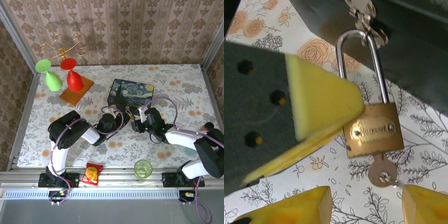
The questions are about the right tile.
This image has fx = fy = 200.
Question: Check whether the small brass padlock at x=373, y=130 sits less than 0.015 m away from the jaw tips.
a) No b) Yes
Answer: a) No

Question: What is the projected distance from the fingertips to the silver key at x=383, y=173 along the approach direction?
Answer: 0.010 m

